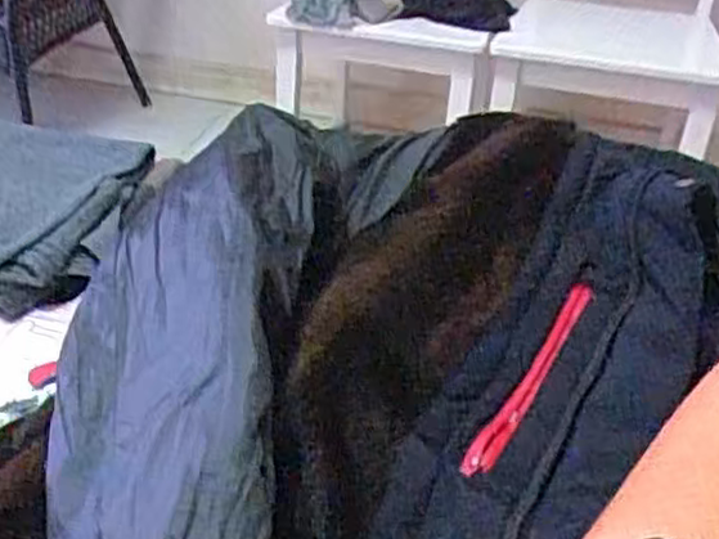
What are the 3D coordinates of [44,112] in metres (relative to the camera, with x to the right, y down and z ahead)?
(-0.851, -0.424, 2.359)

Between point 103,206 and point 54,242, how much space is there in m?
0.089

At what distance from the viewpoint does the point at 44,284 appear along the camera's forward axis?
2.882 ft

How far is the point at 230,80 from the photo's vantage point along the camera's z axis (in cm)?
277.1

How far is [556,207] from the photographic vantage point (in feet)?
2.032

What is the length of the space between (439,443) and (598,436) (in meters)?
0.083

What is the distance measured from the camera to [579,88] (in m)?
1.891

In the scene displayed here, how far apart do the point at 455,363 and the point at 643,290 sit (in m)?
0.121

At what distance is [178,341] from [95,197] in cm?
54.1

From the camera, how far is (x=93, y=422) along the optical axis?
0.486 m

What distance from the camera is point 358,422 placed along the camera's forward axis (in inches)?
18.84

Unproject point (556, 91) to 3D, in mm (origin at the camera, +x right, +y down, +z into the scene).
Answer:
(405, -367, 1868)

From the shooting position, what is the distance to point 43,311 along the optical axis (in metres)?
0.873

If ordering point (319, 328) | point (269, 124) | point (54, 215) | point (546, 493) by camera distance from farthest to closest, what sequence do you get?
point (54, 215) → point (269, 124) → point (319, 328) → point (546, 493)

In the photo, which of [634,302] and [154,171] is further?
[154,171]

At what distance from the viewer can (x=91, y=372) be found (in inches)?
20.40

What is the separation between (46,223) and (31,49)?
6.805ft

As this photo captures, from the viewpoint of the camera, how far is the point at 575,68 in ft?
5.982

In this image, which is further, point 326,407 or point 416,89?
point 416,89

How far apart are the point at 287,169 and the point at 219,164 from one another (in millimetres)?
45

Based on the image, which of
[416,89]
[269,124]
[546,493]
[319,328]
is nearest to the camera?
[546,493]

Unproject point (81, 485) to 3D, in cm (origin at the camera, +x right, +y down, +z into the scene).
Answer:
(-14.5, 11.3, 45.9)

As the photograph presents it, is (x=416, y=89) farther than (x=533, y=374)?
Yes
